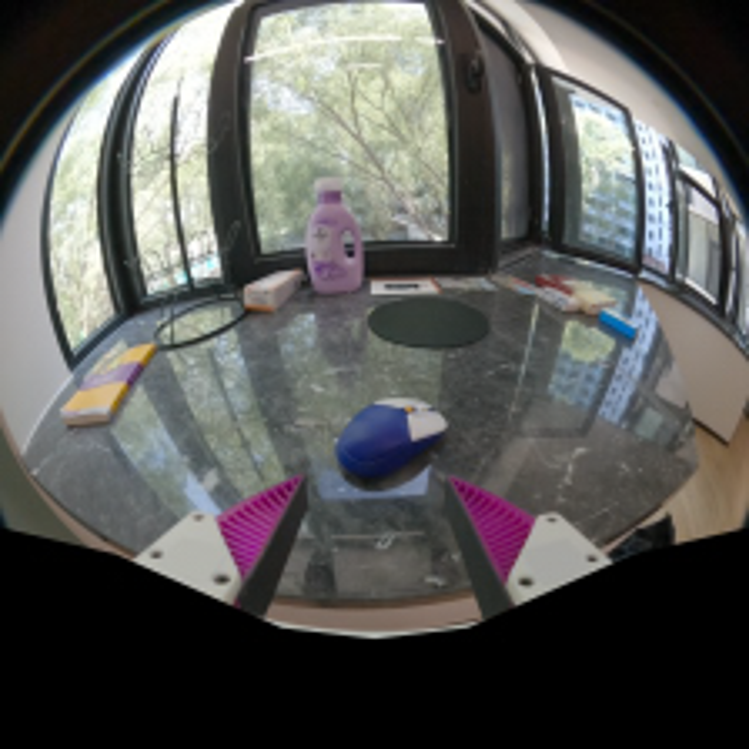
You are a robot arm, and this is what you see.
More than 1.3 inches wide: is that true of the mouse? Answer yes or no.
yes
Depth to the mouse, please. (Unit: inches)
9.4 inches
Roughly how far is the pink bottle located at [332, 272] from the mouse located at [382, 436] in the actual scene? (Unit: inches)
19.1 inches
